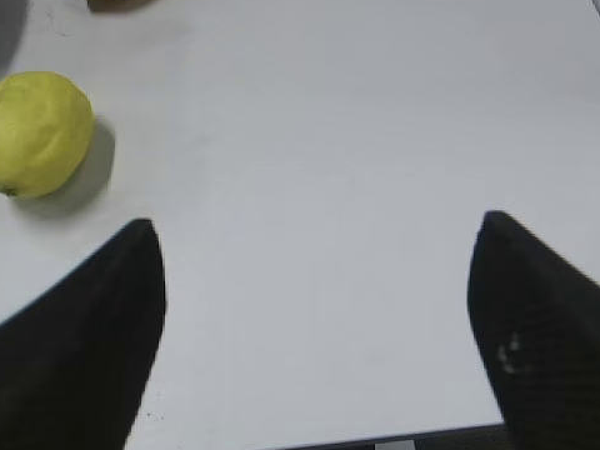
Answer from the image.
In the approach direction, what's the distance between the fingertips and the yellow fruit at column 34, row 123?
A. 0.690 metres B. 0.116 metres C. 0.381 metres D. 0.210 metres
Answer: D
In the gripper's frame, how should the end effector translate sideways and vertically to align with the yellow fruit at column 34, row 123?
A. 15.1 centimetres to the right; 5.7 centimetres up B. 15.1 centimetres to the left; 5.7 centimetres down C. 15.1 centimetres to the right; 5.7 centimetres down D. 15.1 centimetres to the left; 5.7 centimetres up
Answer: B
